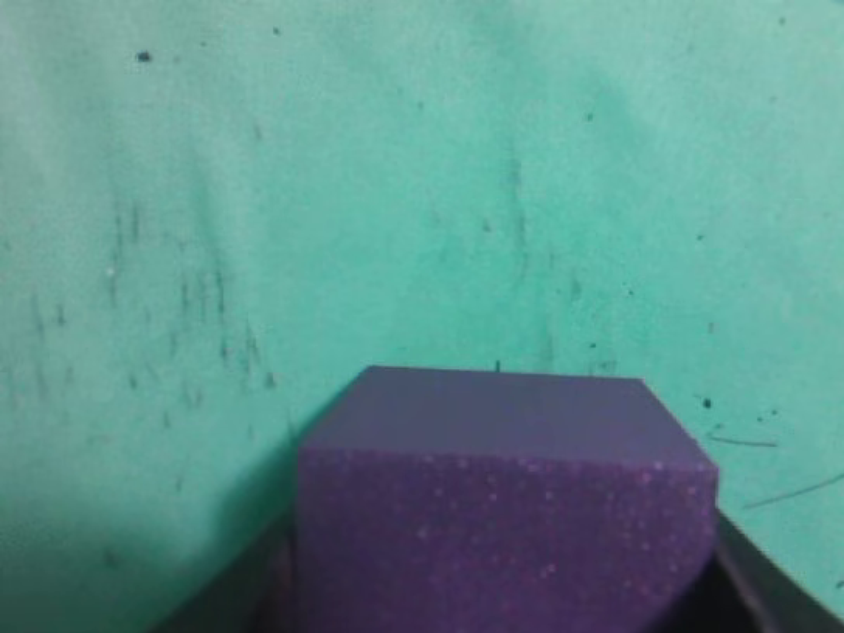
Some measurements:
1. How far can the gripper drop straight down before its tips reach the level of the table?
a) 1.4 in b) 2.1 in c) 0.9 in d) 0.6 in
a) 1.4 in
